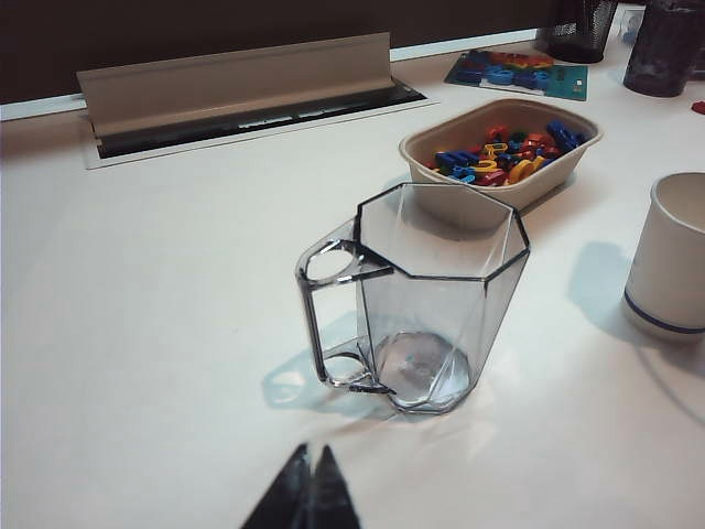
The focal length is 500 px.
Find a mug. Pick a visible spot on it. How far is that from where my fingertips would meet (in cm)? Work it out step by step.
Where the fingertips would meet: at (312, 466), depth ≈ 9.5 cm
Mug: at (436, 252), depth ≈ 27.1 cm
Ahead = object depth - fingertip depth = 27.1 - 9.5 = 17.6 cm
Right of the fingertips ≈ 5.0 cm
Down from the fingertips ≈ -4.5 cm
Distance = √(ahead² + right² + down²) = √(17.6² + 5.0² + (-4.5)²) = 18.8 cm
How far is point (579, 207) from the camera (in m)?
0.433
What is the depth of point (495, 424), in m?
0.265
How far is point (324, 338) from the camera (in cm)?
31.1
